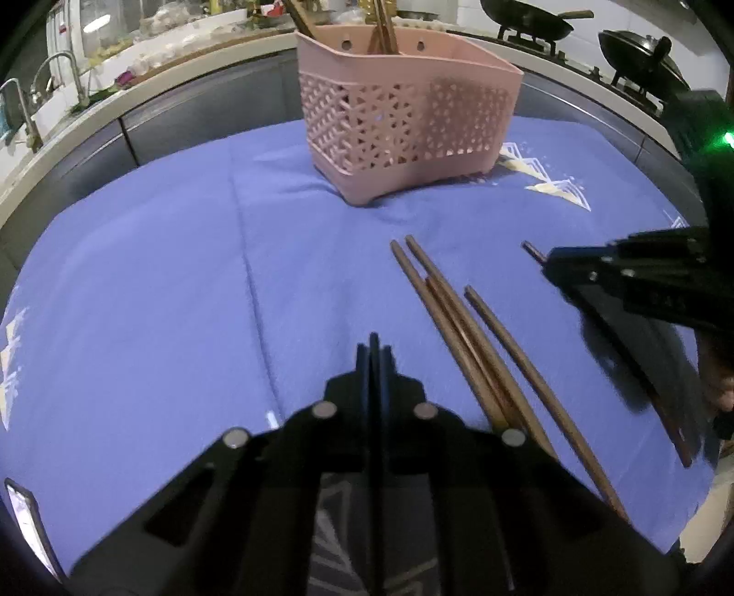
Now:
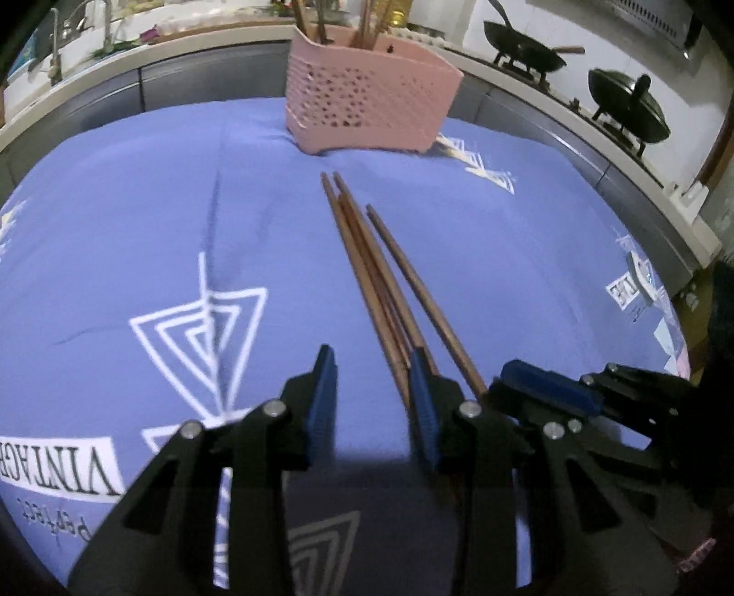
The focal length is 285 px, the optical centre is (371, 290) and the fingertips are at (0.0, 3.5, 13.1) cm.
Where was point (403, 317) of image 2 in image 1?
[535, 437]
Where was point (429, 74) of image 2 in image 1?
[486, 77]
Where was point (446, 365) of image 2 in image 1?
[574, 467]
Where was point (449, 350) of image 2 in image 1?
[574, 449]
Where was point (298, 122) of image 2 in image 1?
[337, 167]
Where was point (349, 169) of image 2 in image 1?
[418, 222]
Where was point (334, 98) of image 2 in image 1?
[383, 129]
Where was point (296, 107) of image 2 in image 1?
[329, 145]
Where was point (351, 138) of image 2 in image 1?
[408, 177]
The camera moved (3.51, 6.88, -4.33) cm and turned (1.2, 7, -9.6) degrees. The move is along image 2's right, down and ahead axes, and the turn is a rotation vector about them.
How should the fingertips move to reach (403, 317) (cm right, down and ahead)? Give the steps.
In image 1: (535, 437)
Lens distortion: too large to triangulate
Depth by eye ~ 15.5 cm
Right of the camera = (x - centre x) * depth / focal length = (403 - 371) * 15.5 / 285 = 1.7 cm
Down from the camera = (y - centre y) * depth / focal length = (317 - 290) * 15.5 / 285 = 1.5 cm
From the fingertips = (right, down, depth) - fingertips = (1.7, 1.5, 15.5) - (0.0, 3.5, 13.1) = (1.7, -2.0, 2.4) cm
Between the fingers? no
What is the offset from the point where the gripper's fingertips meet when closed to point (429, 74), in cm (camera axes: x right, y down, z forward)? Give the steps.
In image 1: (486, 77)
Lens distortion: too large to triangulate
Depth by eye ~ 20.5 cm
Right of the camera ~ 5.5 cm
Down from the camera ~ -20.2 cm
From the fingertips = (right, down, depth) - fingertips = (5.5, -20.2, 20.5) - (0.0, 3.5, 13.1) = (5.5, -23.7, 7.4) cm
Between the fingers? no
